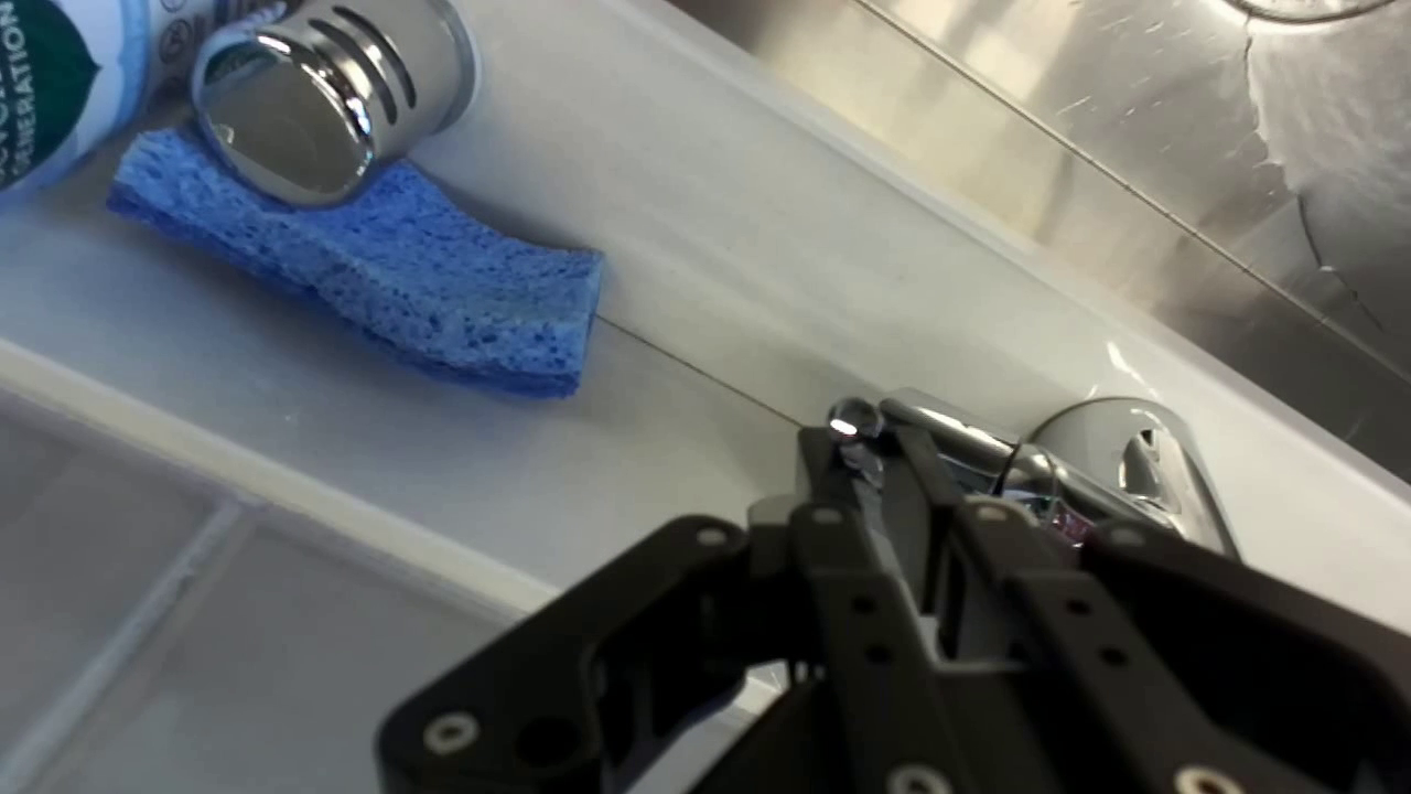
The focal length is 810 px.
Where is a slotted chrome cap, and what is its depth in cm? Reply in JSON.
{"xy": [297, 110], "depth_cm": 17.6}
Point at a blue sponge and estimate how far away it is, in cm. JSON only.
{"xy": [386, 276], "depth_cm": 19.7}
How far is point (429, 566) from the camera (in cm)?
19.3
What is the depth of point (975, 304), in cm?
24.5
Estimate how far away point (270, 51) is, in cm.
17.1
